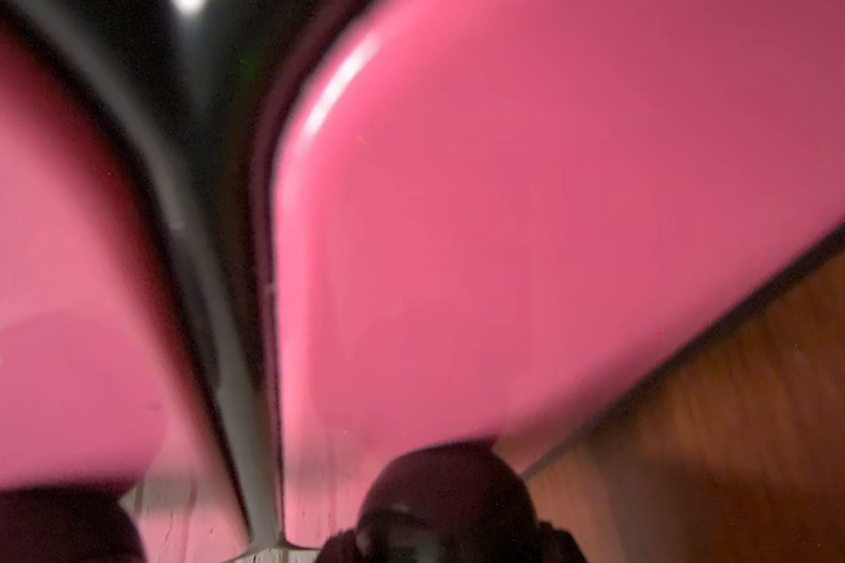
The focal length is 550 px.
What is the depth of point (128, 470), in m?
0.077
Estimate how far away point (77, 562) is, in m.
0.070
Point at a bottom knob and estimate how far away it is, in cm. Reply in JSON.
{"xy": [448, 561], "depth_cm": 7.7}
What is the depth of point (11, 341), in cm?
5.0
